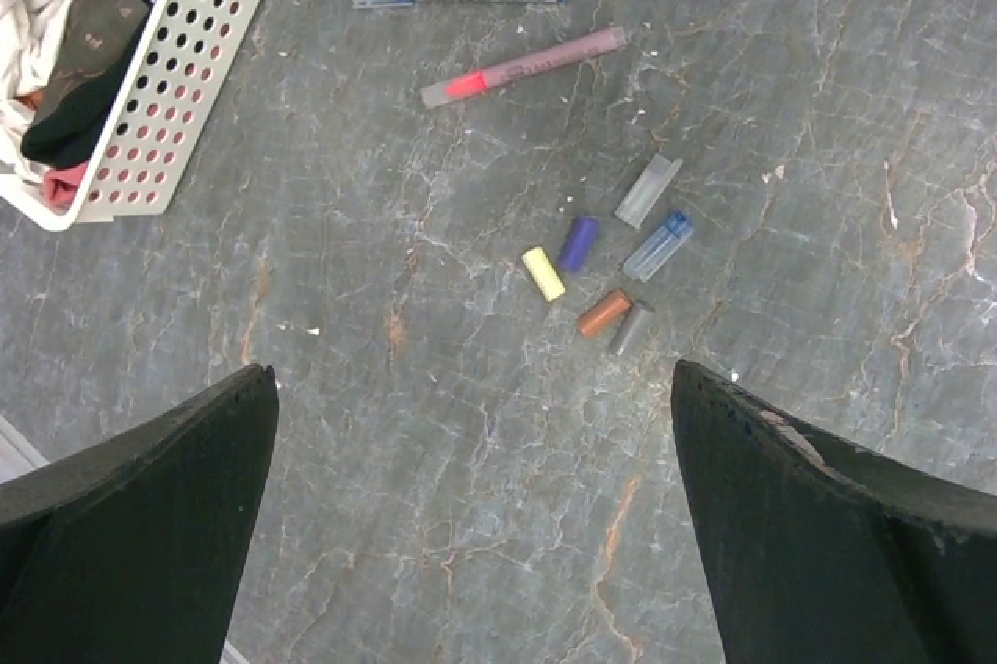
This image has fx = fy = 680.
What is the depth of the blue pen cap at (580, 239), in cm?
37.0
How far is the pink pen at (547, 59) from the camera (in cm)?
38.0
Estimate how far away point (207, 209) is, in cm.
45.7
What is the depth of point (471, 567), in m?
0.420
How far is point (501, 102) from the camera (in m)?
0.391
